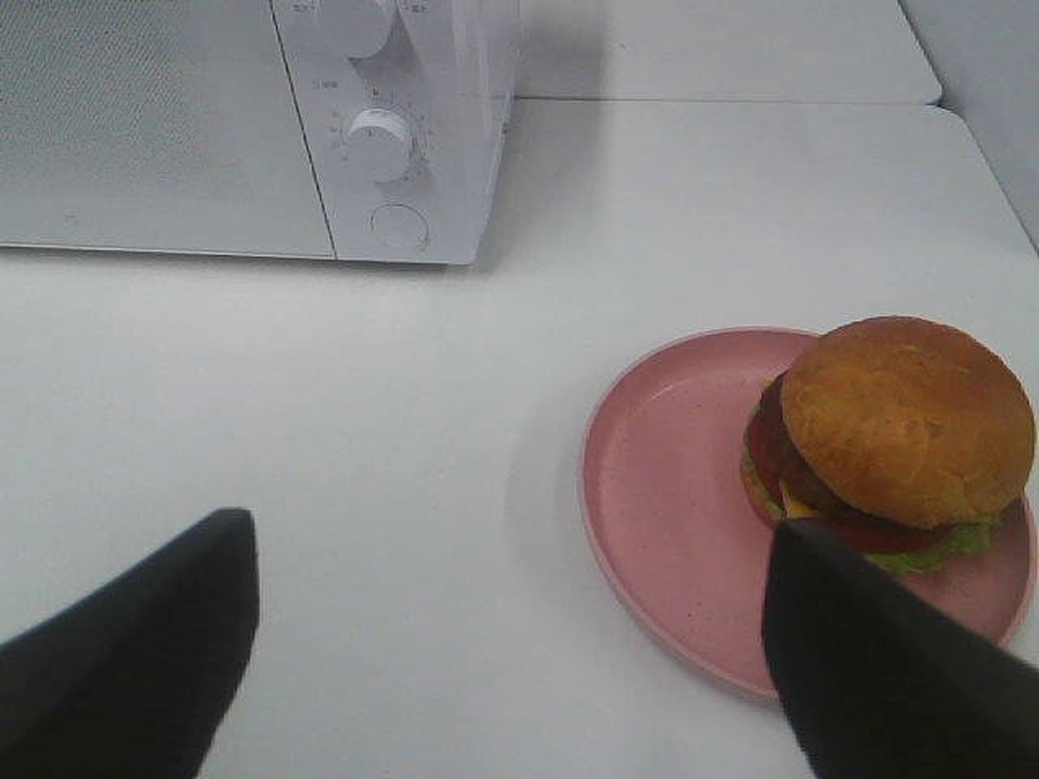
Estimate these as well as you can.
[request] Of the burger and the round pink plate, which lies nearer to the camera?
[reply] The burger
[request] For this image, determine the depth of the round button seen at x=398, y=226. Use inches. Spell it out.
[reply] Twenty inches
